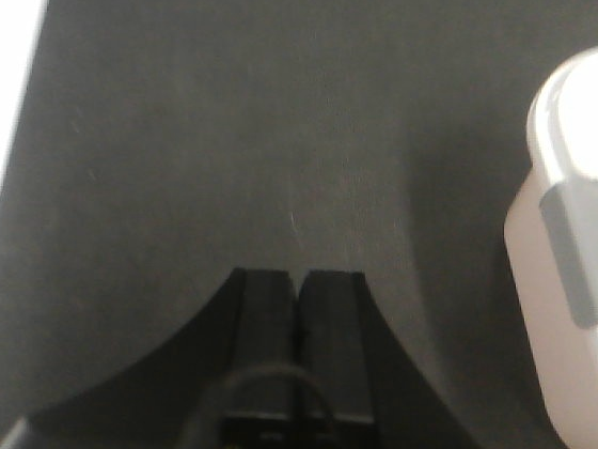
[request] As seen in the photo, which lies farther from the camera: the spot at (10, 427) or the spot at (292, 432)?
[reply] The spot at (10, 427)
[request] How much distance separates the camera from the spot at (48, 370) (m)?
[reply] 0.364 m
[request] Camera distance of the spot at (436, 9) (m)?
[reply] 0.501 m
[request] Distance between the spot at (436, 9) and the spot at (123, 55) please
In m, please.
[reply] 0.302 m
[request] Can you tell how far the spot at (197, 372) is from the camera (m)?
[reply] 0.079 m
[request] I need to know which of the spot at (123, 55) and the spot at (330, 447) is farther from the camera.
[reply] The spot at (123, 55)
